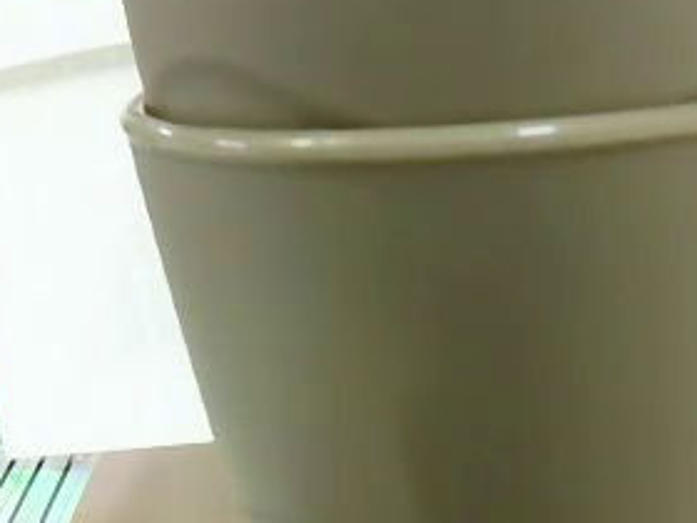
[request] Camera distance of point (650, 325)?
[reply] 6.7 cm.
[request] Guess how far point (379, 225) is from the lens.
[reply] 6.5 cm.
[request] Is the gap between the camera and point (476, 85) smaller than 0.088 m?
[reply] Yes.
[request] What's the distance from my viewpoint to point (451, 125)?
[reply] 6.2 cm.
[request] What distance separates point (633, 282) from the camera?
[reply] 6.5 cm.
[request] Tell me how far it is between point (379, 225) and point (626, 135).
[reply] 1.9 cm.
